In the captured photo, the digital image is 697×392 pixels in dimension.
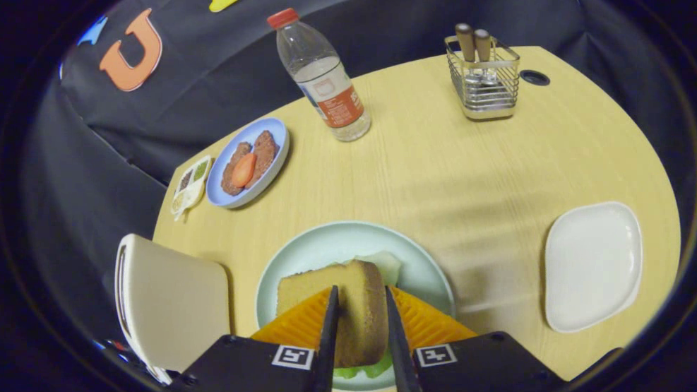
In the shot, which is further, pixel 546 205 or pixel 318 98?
pixel 318 98

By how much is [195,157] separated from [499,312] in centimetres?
79.9

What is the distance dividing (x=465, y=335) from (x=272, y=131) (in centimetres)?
44.9

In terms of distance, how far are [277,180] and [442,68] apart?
15.27 inches

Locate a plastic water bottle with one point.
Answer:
(323, 78)

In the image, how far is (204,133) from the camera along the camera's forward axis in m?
0.625

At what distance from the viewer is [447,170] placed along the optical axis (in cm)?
24.1

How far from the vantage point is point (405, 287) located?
183 mm

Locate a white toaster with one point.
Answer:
[170,300]

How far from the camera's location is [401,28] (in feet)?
1.290

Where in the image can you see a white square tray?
[591,265]

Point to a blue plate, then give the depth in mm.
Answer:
(224,196), 378 mm

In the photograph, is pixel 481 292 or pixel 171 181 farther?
pixel 171 181

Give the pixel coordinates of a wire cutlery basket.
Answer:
(483, 78)

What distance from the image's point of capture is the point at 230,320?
9.65 inches

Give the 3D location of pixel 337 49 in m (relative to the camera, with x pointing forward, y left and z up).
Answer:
(0.449, 0.035, 0.416)

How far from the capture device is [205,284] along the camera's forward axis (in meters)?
0.229

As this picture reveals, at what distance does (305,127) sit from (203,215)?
0.976 ft

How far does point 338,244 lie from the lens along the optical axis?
9.22 inches

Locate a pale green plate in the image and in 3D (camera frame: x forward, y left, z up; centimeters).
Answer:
(319, 250), at (24.0, 3.2, -6.8)

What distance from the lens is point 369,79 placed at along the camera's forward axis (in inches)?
16.19

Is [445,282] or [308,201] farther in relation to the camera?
[308,201]

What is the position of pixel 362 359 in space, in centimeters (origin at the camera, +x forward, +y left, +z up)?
(9.5, -0.6, -10.6)
